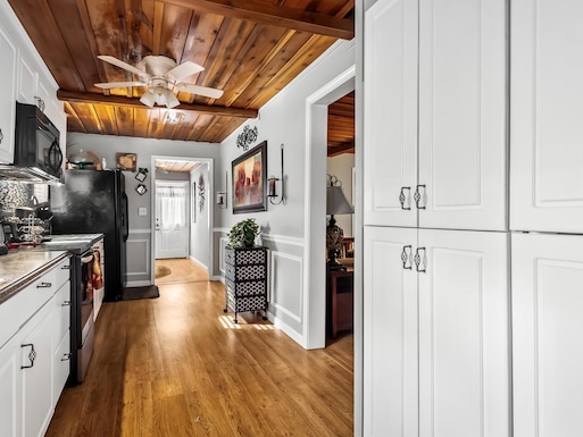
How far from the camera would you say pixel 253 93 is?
3717 mm

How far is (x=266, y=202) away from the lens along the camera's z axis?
396 cm

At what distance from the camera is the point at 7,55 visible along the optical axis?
2.06 metres

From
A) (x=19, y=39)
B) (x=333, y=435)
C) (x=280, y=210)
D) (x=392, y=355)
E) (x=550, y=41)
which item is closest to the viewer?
(x=550, y=41)

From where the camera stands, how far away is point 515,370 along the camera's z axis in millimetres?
1046

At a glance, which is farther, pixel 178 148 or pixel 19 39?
pixel 178 148

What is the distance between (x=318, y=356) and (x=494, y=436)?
6.19 feet

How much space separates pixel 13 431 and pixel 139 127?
14.5ft

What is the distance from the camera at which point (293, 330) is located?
3253mm

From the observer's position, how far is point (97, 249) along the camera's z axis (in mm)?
3377

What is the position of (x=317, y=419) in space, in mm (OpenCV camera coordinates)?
(144, 1137, 1981)

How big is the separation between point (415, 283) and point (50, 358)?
1.76 m

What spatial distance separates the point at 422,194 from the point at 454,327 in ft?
1.59

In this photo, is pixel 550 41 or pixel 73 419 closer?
pixel 550 41

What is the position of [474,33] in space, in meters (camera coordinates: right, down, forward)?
(0.58, -0.59, 1.15)

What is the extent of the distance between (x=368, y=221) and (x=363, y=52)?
85 cm

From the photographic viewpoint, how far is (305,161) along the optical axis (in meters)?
3.10

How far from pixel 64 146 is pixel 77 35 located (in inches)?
68.2

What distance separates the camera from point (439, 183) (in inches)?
50.4

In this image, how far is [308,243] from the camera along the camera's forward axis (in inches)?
120

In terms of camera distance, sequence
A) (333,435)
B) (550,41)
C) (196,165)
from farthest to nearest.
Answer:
(196,165), (333,435), (550,41)

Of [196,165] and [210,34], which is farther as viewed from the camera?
[196,165]

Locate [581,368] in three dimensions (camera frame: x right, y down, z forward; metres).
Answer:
(0.71, 0.37, 0.90)
